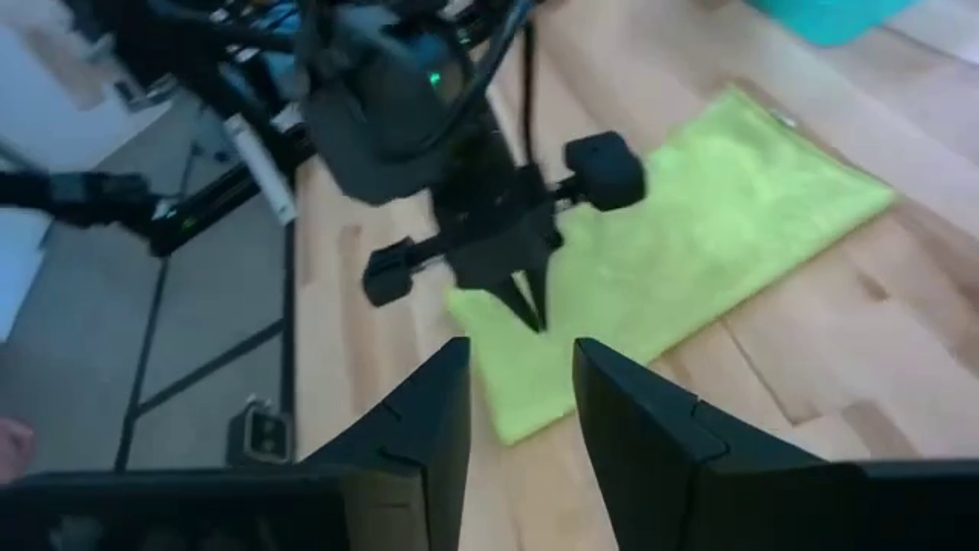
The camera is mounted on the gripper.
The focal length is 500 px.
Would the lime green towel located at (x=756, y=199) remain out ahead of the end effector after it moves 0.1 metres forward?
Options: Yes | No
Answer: Yes
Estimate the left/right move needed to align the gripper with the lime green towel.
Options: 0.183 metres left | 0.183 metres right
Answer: 0.183 metres right
